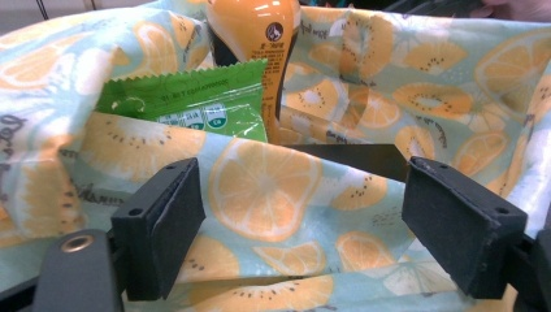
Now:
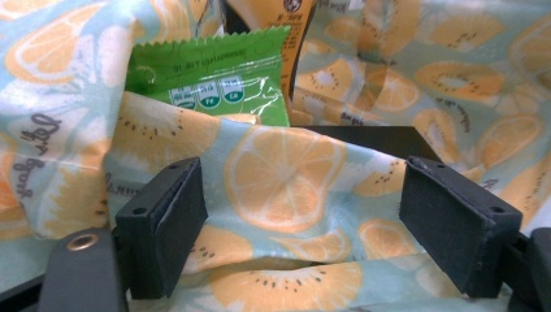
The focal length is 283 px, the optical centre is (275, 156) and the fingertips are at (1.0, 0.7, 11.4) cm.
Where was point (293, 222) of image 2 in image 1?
[272, 233]
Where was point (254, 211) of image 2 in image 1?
[236, 220]
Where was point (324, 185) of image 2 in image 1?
[302, 199]
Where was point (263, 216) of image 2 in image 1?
[244, 226]
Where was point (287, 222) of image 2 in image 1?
[267, 233]
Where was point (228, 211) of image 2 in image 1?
[212, 219]
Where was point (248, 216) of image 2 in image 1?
[231, 225]
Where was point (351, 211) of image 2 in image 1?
[329, 224]
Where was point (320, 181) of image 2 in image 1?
[298, 195]
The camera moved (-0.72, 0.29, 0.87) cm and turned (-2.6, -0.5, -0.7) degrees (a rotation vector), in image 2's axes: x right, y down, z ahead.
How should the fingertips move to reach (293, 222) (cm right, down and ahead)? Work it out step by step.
In image 1: (272, 233)
Lens distortion: small
Without the rotation = (272, 233) rotated by (2.6, 0.5, 0.7) degrees = (274, 219)
Parallax in x = 274 - 293 = -19 px
Pixels from centre = 274 - 275 = -1 px
Depth = (focal length · move right - pixels from centre · move ahead) / parallax = (283 · (-0.72) - (-1) · 0.87) / (-19) = (-203.76 - (-0.87)) / (-19) = -202.89 / (-19) = 10.7 cm
Right of the camera = (x - centre x) · depth / focal length = (293 - 275) · 10.7 / 283 = 0.7 cm
Down from the camera = (y - centre y) · depth / focal length = (222 - 156) · 10.7 / 283 = 2.5 cm
Offset = (right, down, depth) - fingertips = (0.7, 2.5, 10.7) - (1.0, 0.7, 11.4) = (-0.3, 1.8, -0.7) cm
Would the fingertips close on that exact spot? maybe
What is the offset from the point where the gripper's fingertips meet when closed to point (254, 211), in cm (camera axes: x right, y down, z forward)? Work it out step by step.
In image 1: (236, 220)
Lens distortion: small
Without the rotation = (236, 220) rotated by (2.6, 0.5, 0.7) degrees = (238, 206)
Parallax in x = 238 - 254 = -16 px
Pixels from centre = 238 - 275 = -37 px
Depth = (focal length · move right - pixels from centre · move ahead) / parallax = (283 · (-0.72) - (-37) · 0.87) / (-16) = (-203.76 - (-32.19)) / (-16) = -171.57 / (-16) = 10.7 cm
Right of the camera = (x - centre x) · depth / focal length = (254 - 275) · 10.7 / 283 = -0.8 cm
Down from the camera = (y - centre y) · depth / focal length = (211 - 156) · 10.7 / 283 = 2.1 cm
Offset = (right, down, depth) - fingertips = (-0.8, 2.1, 10.7) - (1.0, 0.7, 11.4) = (-1.8, 1.4, -0.7) cm
Would the fingertips close on that exact spot? maybe
